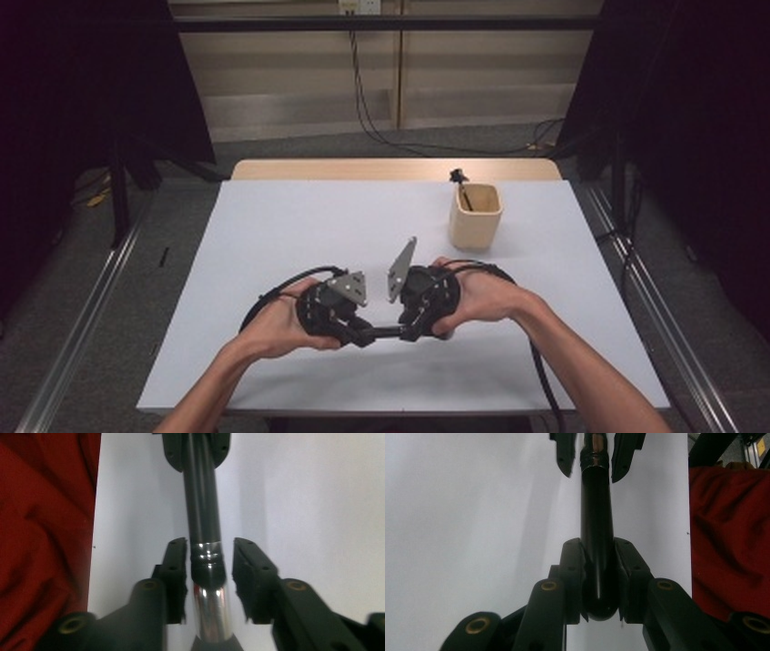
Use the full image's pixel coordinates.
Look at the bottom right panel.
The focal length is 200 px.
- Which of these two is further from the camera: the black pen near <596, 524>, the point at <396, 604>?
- the point at <396, 604>
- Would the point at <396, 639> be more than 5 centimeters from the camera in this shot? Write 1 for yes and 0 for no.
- 1
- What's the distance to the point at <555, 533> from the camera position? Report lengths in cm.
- About 16.6 centimeters.
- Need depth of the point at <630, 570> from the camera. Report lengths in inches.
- Maybe 2.9 inches.
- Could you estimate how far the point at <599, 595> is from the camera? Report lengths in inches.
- I'd estimate 3.3 inches.
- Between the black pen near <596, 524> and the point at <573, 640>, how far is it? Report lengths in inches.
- Close to 3.8 inches.
